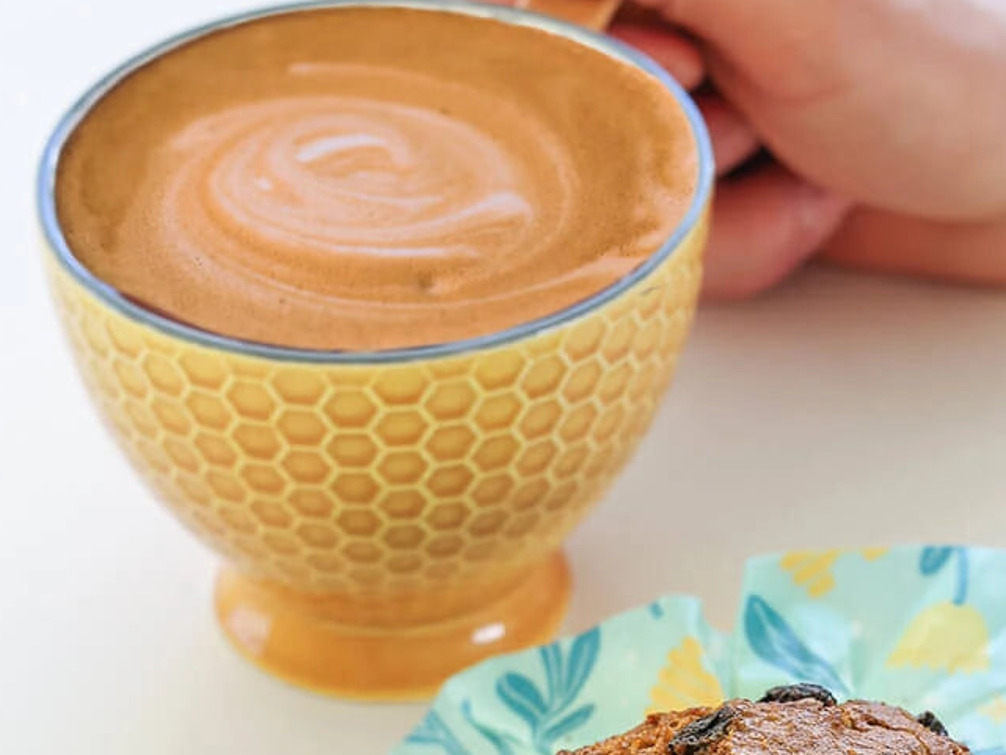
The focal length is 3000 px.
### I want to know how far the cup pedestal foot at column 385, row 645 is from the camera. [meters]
0.516 meters

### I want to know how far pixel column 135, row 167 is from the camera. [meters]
0.489 meters

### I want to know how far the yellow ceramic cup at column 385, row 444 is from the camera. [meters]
0.466 meters

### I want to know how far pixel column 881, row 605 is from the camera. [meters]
0.497 meters

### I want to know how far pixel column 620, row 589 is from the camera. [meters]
0.544 meters

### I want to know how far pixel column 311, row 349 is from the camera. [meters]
0.461 meters

